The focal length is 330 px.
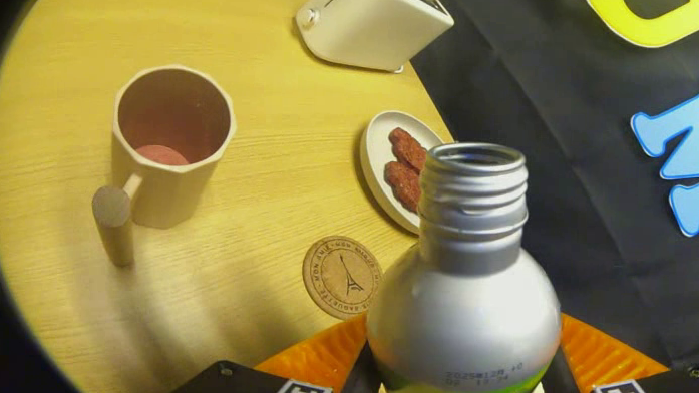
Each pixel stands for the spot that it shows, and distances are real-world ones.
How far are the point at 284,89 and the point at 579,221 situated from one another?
590 millimetres

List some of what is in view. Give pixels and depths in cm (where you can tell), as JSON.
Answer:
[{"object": "cork coaster", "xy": [341, 277], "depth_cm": 28.0}, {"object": "silver bottle", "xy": [463, 311], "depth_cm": 7.9}, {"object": "beige cup", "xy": [167, 140]}, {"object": "toaster", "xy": [368, 15], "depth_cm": 36.6}, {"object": "round wooden table", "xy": [238, 311], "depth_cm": 21.8}]

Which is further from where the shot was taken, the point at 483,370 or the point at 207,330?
the point at 207,330

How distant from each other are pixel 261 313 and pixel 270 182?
0.13 metres

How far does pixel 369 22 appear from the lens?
1.238 feet

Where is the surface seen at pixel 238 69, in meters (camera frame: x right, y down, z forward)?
(-0.144, -0.162, 0.350)

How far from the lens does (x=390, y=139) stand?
1.420 ft

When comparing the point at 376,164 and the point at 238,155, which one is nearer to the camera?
the point at 238,155

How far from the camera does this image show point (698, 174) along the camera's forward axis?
13.92 inches

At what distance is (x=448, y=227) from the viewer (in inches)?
2.98

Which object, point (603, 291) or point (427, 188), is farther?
point (603, 291)

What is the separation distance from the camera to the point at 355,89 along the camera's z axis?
0.47m

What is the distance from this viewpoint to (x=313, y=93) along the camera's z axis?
15.93 inches

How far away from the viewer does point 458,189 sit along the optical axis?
0.07 meters

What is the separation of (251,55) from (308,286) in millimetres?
317

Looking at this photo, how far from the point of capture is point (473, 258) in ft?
0.25

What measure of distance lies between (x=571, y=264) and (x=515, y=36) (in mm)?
564

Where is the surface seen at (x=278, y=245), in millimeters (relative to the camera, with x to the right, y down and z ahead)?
(-61, 45, 269)
